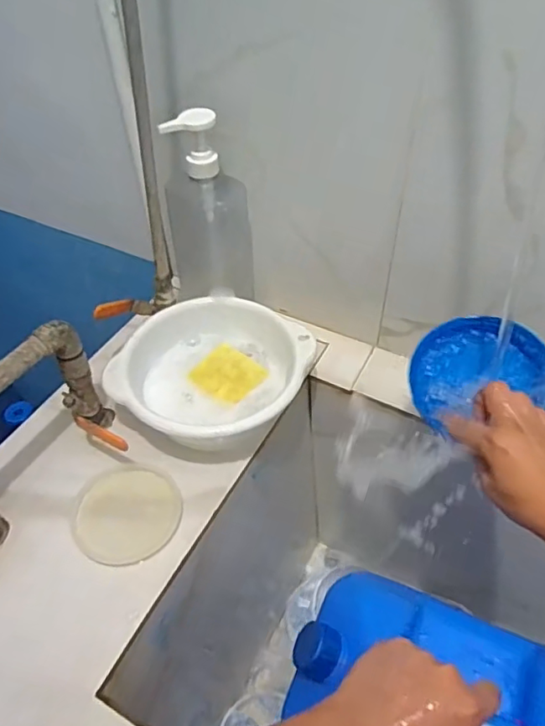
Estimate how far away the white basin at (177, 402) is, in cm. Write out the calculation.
Endpoints: (259, 303), (160, 433)
True span ≈ 18.8 cm
Span in pixels = √((259 - 160)² + (433 - 303)²) = 163 px
Focal length ≈ 560 px
Distance = focal length · true span / span in pixels = 560 · 18.8 / 163 = 64.6 cm
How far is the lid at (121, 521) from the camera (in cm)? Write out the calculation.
Endpoints: (74, 515), (182, 515)
True span ≈ 11.1 cm
Span in pixels = 182 - 74 = 108 px
Distance = focal length · true span / span in pixels = 560 · 11.1 / 108 = 57.6 cm
